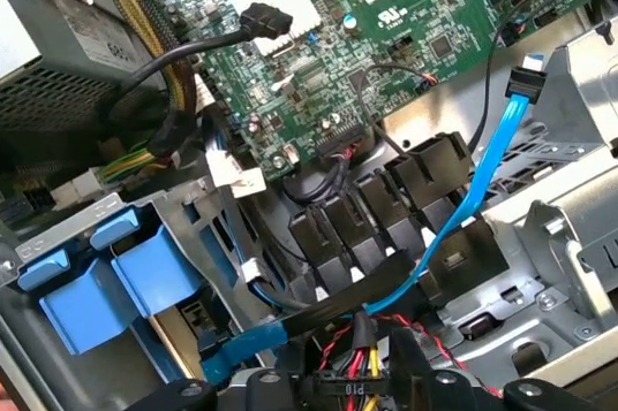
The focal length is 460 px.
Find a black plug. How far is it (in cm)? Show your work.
Position in the image: (262, 21)
Endpoints: (240, 20), (292, 20)
Size in the image = 292 - 240 = 52 px
True size ~ 2.8 cm
Depth = focal length * true size / size in the image = 460 * 2.8 / 52 = 24.8 cm
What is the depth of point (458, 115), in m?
0.322
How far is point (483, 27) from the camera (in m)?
0.300
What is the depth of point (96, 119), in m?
0.258
